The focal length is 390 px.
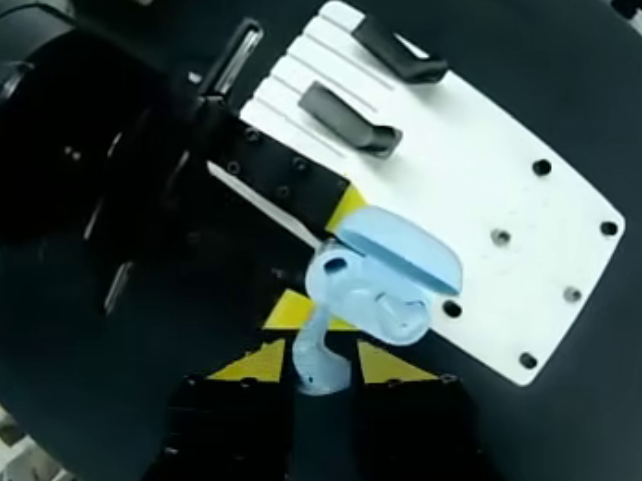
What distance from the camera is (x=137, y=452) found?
0.297 m

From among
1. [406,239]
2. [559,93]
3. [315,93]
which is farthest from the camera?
[559,93]

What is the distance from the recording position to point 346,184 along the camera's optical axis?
0.138 meters

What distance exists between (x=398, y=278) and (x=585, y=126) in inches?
9.51

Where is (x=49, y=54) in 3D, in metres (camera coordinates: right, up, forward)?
(-0.064, 0.041, 0.067)

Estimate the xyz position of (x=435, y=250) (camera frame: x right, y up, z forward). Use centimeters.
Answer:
(3.7, -0.4, 12.3)

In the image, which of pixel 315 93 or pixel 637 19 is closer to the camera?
pixel 315 93

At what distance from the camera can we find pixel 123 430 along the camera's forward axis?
0.970ft

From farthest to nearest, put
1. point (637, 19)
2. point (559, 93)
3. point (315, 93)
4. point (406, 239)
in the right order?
point (637, 19) → point (559, 93) → point (315, 93) → point (406, 239)

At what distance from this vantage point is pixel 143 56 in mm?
273

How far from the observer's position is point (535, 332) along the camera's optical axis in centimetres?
26.0

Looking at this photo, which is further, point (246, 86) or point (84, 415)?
point (84, 415)

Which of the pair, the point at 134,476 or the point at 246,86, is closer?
the point at 246,86

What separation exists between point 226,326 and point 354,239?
7.26 inches

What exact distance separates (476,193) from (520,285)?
7.7 cm

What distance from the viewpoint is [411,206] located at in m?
0.259

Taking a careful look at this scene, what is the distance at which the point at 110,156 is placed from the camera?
125 millimetres

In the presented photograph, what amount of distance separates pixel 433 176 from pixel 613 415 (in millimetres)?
295

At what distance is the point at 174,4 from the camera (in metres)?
0.268

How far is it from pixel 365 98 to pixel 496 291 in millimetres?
166

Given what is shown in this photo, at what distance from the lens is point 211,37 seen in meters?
0.268

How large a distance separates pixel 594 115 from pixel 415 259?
25.7 centimetres

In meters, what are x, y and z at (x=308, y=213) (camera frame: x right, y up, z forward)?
(-0.005, 0.010, 0.140)
